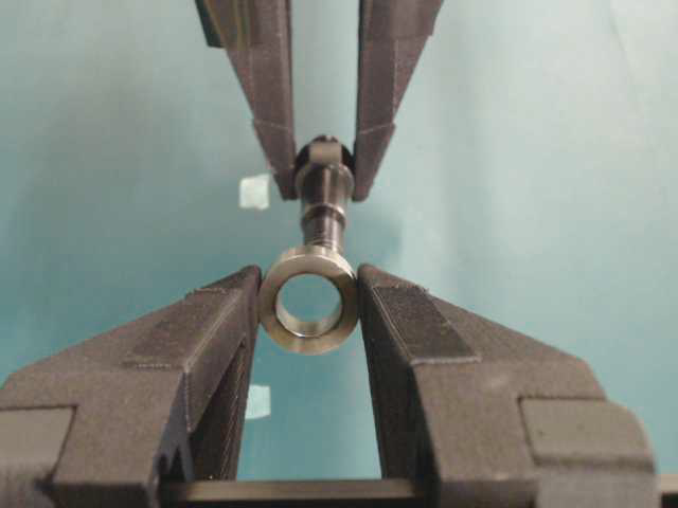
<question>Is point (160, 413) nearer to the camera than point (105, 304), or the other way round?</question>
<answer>point (160, 413)</answer>
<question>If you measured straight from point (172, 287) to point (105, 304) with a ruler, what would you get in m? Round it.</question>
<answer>0.02 metres</answer>
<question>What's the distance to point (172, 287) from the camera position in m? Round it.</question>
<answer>0.24 metres</answer>
